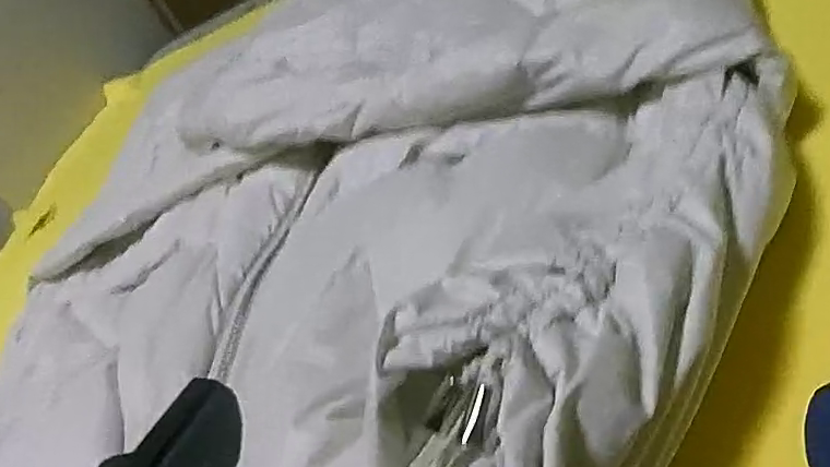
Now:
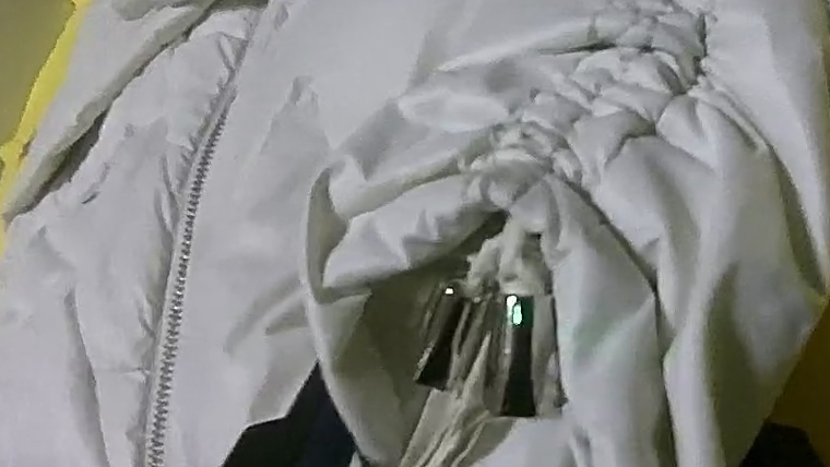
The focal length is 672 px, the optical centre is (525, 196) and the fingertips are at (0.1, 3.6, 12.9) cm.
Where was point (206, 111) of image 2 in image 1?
[257, 249]
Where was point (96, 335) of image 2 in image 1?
[136, 408]
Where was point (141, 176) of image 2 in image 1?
[191, 286]
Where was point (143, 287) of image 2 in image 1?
[189, 377]
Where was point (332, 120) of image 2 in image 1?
[382, 283]
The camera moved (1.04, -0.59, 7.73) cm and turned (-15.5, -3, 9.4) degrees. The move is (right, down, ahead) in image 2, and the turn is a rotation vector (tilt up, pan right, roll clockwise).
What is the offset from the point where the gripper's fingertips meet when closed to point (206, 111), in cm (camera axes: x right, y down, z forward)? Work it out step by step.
In image 1: (257, 249)
Lens distortion: too large to triangulate
Depth ≈ 25.1 cm
Right of the camera ≈ -13.0 cm
Down from the camera ≈ -3.5 cm
From the fingertips = (right, down, depth) - fingertips = (-13.0, -3.5, 25.1) - (0.1, 3.6, 12.9) = (-13.1, -7.1, 12.2) cm
Between the fingers? no
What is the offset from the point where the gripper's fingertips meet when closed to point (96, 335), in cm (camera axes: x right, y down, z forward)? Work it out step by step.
In image 1: (136, 408)
Lens distortion: too large to triangulate
Depth ≈ 21.7 cm
Right of the camera ≈ -16.6 cm
Down from the camera ≈ 5.4 cm
From the fingertips = (right, down, depth) - fingertips = (-16.6, 5.4, 21.7) - (0.1, 3.6, 12.9) = (-16.7, 1.8, 8.8) cm
Between the fingers? no
